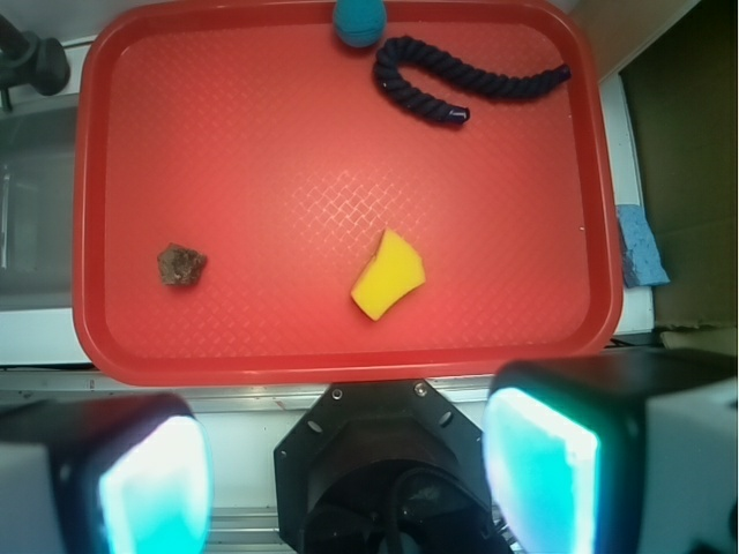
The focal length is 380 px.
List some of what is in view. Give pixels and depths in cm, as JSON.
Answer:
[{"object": "blue sponge", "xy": [641, 246], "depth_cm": 29.2}]

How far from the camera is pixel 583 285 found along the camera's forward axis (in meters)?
0.30

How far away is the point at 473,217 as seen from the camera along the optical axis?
0.30 meters

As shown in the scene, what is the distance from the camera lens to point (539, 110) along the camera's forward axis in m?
0.30

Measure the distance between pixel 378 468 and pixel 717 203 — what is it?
0.959ft

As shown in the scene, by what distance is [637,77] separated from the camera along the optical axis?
297 mm

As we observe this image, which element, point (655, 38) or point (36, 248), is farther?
point (36, 248)

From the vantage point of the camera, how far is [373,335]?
0.29 meters

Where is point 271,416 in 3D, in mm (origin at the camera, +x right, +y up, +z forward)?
(-60, -101, 285)

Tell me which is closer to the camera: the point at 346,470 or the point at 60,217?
the point at 346,470

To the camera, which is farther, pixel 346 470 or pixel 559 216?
pixel 559 216

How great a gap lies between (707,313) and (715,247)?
1.91 inches

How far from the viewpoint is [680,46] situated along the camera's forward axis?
25.1 centimetres

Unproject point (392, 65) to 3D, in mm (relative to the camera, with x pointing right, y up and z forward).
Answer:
(32, 169, 290)

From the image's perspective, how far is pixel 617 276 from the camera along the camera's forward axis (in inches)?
11.22

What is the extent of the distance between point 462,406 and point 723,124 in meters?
0.27

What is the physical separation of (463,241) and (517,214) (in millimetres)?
50

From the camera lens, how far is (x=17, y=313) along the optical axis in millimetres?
288
